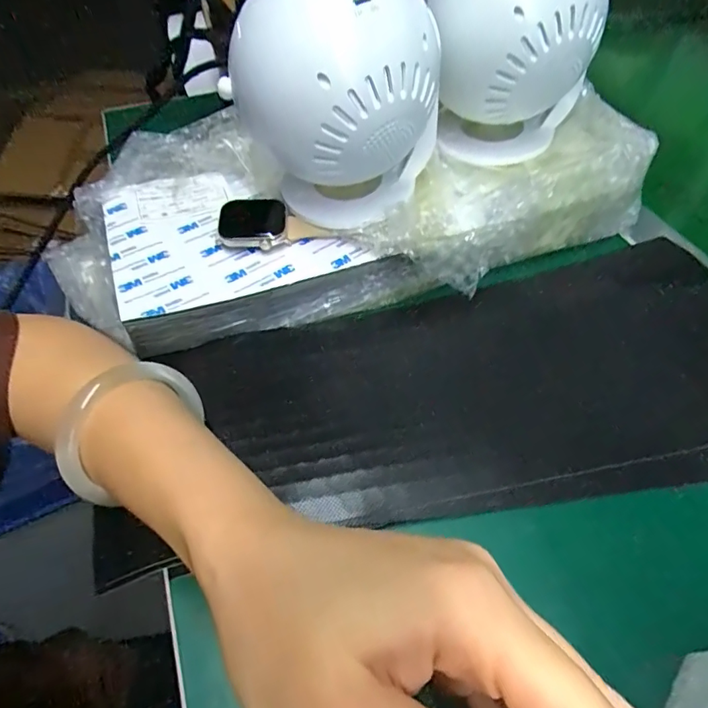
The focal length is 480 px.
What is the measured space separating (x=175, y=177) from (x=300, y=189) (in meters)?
0.091

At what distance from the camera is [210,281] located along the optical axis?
28.1cm

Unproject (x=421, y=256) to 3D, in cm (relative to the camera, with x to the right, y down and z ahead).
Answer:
(3.7, -5.4, 26.6)

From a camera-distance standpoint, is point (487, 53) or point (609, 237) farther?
point (609, 237)

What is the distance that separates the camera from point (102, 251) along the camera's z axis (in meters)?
0.298

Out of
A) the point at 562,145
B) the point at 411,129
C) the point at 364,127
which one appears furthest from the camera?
the point at 562,145

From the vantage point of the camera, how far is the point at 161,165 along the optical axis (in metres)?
0.331

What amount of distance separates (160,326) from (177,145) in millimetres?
139

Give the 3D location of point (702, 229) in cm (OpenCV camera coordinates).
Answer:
(55.3, -19.7, 76.6)

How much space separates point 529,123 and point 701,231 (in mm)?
603

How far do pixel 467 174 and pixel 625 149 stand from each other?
0.096 m

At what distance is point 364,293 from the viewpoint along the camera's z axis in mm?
302

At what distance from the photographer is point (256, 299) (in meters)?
0.280

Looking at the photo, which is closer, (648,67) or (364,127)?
(364,127)

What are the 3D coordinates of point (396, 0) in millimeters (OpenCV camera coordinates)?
(22, -182, 248)

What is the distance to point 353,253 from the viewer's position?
294mm

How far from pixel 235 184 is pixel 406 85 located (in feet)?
0.498

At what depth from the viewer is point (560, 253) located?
1.137ft

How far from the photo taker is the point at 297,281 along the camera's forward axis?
28.4 cm

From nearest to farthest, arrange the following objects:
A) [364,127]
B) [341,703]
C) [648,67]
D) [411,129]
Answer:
[341,703] → [364,127] → [411,129] → [648,67]

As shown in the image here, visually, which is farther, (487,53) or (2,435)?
(487,53)

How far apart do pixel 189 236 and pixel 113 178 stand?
7.7cm

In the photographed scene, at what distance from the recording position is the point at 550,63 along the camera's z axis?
26.8 centimetres
